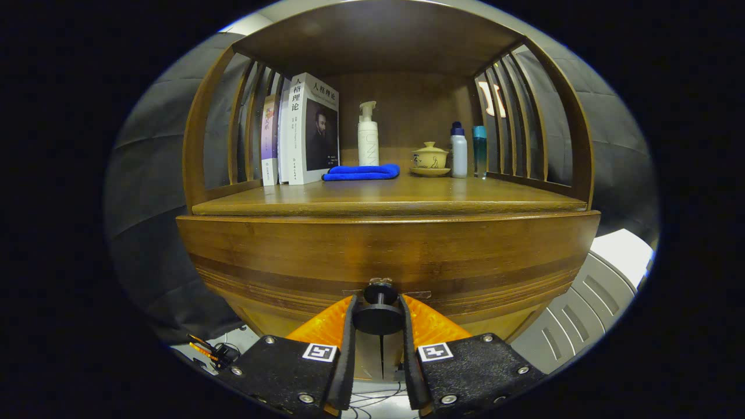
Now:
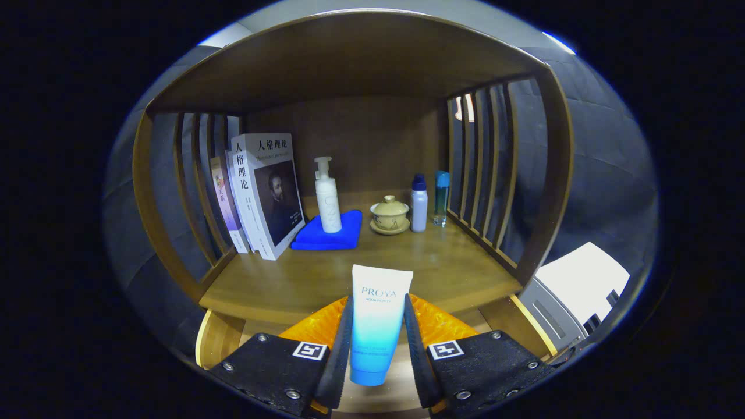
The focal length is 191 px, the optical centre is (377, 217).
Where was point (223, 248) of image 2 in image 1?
[250, 177]
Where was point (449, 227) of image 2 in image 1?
[490, 180]
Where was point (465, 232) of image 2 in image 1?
[507, 180]
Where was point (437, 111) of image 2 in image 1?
[467, 87]
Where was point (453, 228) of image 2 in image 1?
[494, 180]
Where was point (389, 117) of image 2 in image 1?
[426, 87]
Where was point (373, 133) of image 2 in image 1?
[412, 98]
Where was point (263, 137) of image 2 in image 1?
[318, 81]
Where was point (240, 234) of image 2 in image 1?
[272, 162]
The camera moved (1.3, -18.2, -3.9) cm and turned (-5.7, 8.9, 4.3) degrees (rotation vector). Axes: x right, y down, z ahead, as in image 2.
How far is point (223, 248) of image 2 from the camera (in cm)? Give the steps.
In image 1: (250, 177)
Lens distortion: too large to triangulate
Estimated depth: about 29.6 cm
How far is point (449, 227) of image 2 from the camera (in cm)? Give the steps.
In image 1: (490, 180)
Lens distortion: too large to triangulate
Estimated depth: about 43.0 cm
